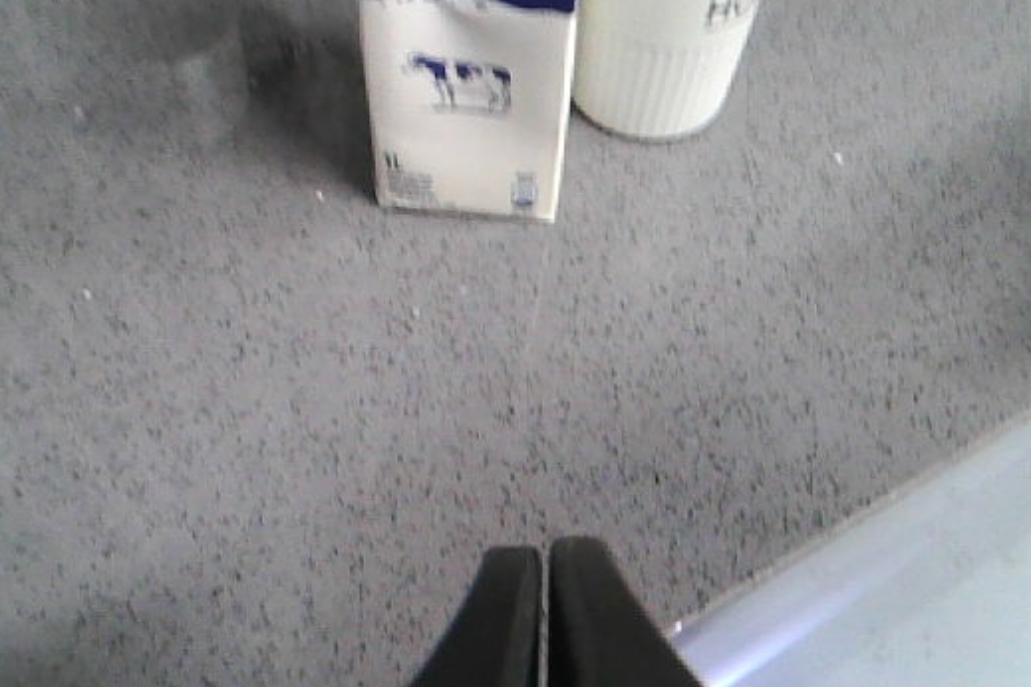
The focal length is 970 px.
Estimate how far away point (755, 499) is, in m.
0.346
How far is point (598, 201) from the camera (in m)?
0.411
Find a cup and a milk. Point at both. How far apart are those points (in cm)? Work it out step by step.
Cup: at (674, 24), depth ≈ 38.1 cm
Milk: at (465, 92), depth ≈ 35.0 cm
Gap across the image ≈ 8.5 cm
Depth gap = 38.1 - 35.0 = 3.1 cm
Total distance = √(gap across the image² + depth gap²) = √(8.5² + 3.1²) = 9.0 cm
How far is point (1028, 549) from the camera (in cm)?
35.1
